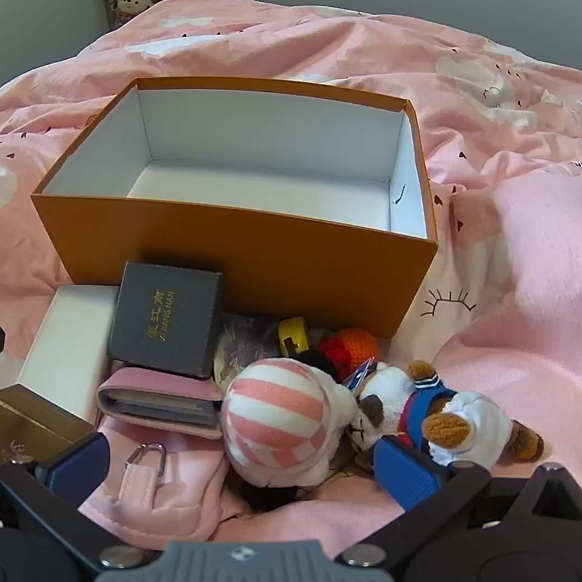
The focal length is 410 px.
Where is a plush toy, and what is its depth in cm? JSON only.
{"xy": [306, 414], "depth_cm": 18.8}
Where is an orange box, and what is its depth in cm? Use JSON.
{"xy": [251, 255], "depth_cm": 28.5}
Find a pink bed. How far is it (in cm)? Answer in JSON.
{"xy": [554, 277], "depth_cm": 24.0}
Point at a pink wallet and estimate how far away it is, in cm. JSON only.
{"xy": [163, 403], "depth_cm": 22.3}
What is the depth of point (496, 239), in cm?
30.7
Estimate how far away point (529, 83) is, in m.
0.581
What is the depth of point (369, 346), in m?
0.307
